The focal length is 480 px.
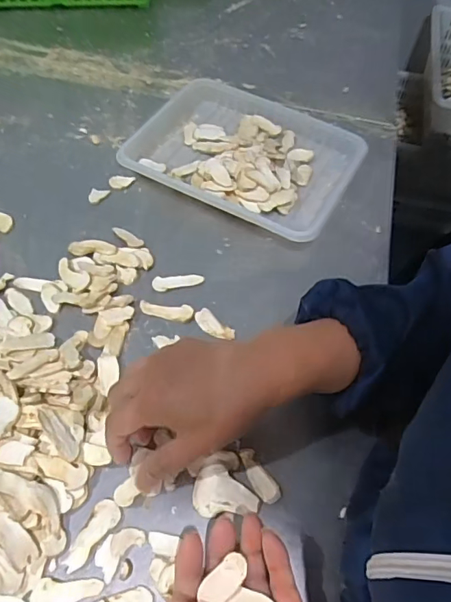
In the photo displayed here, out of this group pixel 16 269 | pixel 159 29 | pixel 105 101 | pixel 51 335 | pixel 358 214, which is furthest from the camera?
pixel 159 29

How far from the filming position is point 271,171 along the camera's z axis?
56.8 cm

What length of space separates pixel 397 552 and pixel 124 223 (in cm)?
43.9

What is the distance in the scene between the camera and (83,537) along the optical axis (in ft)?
1.206

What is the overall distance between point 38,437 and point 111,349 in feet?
0.329

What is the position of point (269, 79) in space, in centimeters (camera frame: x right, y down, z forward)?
(7.1, -35.3, 76.3)

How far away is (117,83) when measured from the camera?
28.17 inches

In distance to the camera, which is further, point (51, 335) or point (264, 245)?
point (264, 245)

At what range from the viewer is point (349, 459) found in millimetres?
410

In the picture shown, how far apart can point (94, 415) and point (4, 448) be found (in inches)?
2.92

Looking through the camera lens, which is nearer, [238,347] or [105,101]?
[238,347]

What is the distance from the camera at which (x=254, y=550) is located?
1.082 ft

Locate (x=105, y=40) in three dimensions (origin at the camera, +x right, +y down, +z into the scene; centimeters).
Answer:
(-19.4, -42.0, 77.1)

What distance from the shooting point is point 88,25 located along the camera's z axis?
78.3 centimetres

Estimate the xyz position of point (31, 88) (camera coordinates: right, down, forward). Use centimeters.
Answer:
(-28.1, -30.8, 69.5)

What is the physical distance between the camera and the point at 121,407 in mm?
368

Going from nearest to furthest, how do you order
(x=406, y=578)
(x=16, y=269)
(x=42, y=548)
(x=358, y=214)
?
1. (x=406, y=578)
2. (x=42, y=548)
3. (x=16, y=269)
4. (x=358, y=214)

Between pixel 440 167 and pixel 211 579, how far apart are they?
61.95 inches

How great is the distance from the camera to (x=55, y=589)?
34.5 centimetres

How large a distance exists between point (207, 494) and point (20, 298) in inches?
10.70

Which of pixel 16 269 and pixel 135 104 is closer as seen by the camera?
pixel 16 269

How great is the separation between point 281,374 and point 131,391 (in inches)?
4.56

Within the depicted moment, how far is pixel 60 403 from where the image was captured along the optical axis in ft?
1.350
